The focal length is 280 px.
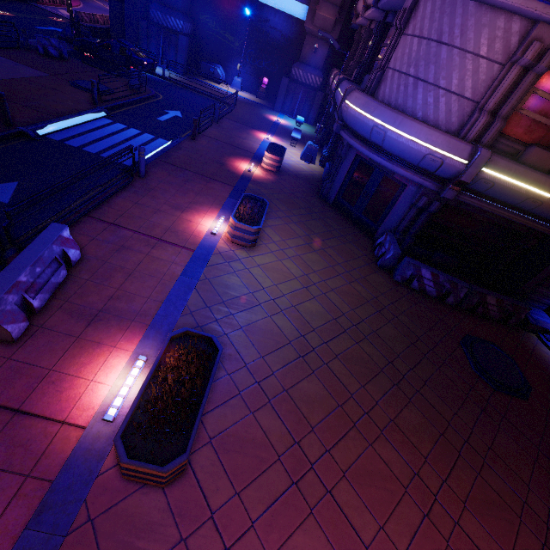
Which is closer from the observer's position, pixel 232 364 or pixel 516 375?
pixel 232 364

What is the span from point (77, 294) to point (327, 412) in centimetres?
593

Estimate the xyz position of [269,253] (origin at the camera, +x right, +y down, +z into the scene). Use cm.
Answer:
(-19, -74, 924)

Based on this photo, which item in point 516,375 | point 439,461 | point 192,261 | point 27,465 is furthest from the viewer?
point 516,375

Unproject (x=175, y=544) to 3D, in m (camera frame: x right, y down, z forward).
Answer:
(-1.34, 3.65, 3.72)

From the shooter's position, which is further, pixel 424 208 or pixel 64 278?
pixel 424 208

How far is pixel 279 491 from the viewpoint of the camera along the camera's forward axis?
177 inches

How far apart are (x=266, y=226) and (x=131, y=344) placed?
21.1ft

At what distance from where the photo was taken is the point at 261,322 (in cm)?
696

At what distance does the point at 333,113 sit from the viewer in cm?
1605

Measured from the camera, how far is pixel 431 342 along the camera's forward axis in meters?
8.45

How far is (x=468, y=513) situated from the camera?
5.16 metres

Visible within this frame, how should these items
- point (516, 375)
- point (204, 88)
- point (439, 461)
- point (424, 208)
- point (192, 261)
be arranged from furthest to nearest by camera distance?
1. point (204, 88)
2. point (424, 208)
3. point (516, 375)
4. point (192, 261)
5. point (439, 461)

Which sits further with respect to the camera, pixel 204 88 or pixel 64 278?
pixel 204 88

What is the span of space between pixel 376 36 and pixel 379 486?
18.3m

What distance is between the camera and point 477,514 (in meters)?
5.20

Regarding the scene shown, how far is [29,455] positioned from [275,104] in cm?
2905

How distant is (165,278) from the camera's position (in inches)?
277

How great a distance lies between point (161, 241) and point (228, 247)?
1.96m

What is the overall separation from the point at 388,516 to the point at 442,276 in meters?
7.85

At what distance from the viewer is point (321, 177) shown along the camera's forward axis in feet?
54.0

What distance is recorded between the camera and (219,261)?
8.16 metres

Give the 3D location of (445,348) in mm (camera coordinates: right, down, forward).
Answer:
(5239, 2256, 8445)
